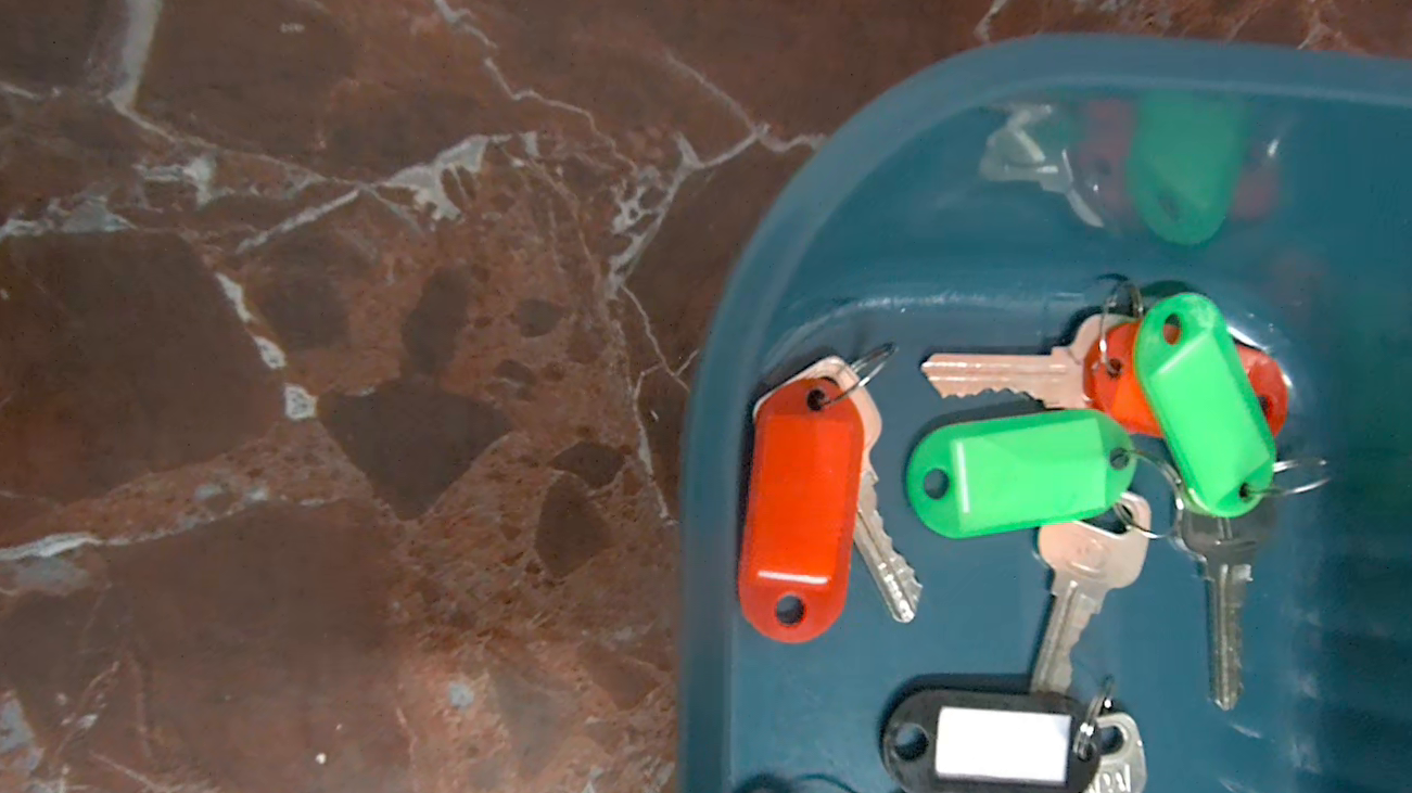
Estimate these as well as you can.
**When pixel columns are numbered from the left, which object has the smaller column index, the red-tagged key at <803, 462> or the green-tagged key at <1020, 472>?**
The red-tagged key.

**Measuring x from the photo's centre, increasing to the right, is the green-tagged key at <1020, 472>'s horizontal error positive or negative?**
Positive.

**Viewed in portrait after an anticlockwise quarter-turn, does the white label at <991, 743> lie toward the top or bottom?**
Top.

